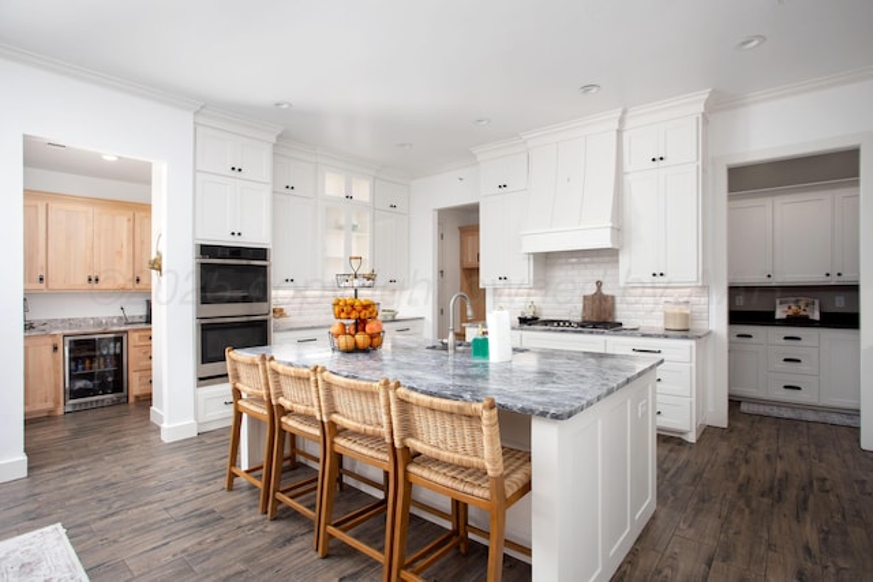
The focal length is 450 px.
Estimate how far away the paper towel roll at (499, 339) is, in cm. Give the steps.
Edge pixels: (498, 309), (501, 362)
Actual size: about 29.0 cm
Apparent size = sqrt((501 - 498)^2 + (362 - 309)^2) = 53 px
Depth = focal length * actual size / apparent size = 450 * 29.0 / 53 = 246.2 cm
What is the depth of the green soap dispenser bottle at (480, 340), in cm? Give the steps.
Edge pixels: (479, 324), (480, 359)
Actual size: about 20.7 cm
Apparent size = sqrt((480 - 479)^2 + (359 - 324)^2) = 35 px
Depth = focal length * actual size / apparent size = 450 * 20.7 / 35 = 266.1 cm
